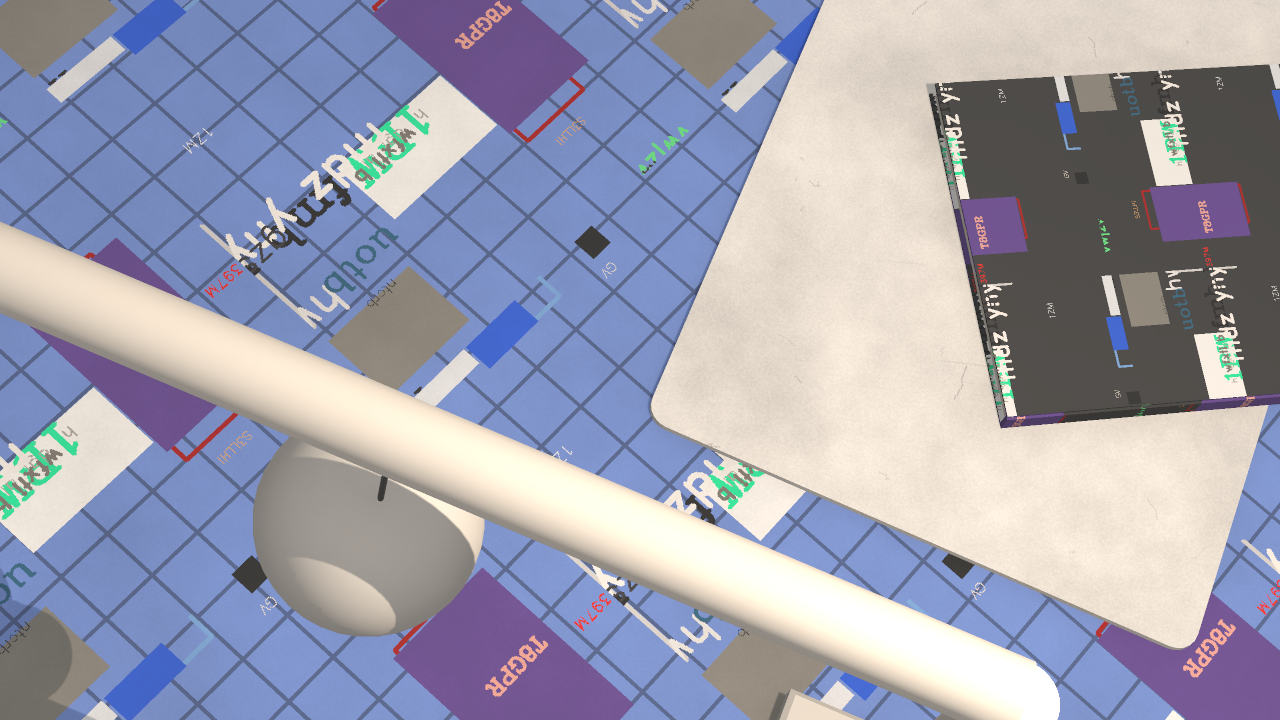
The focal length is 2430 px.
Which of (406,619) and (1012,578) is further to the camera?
(1012,578)

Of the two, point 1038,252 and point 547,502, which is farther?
point 1038,252

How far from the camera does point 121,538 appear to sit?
2.710 ft

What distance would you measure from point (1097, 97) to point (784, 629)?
0.468 meters

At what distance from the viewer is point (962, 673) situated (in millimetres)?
527

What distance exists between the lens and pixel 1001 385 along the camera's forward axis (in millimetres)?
888

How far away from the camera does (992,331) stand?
89.6cm

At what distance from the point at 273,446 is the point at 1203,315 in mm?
349

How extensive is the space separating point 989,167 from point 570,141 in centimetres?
15.9

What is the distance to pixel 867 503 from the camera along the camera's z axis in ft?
2.861

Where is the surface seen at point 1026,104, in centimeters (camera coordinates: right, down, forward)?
(14.9, -9.8, 93.6)

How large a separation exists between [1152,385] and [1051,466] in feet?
0.163

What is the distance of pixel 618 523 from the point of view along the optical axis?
527 millimetres

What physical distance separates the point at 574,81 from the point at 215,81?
0.440 ft

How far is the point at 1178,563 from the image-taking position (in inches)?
34.76

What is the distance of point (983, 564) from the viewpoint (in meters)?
0.870

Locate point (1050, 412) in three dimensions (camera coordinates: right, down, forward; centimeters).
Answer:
(15.0, 1.9, 88.7)

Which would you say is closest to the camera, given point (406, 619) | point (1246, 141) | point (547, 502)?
point (547, 502)

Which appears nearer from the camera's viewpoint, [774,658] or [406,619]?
[406,619]

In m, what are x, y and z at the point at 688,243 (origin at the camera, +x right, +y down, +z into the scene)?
(0.018, -0.043, 0.904)

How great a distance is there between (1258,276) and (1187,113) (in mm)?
72

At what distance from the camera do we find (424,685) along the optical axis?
32.42 inches

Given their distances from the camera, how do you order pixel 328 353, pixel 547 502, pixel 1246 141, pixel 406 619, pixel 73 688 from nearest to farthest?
pixel 547 502
pixel 406 619
pixel 73 688
pixel 328 353
pixel 1246 141
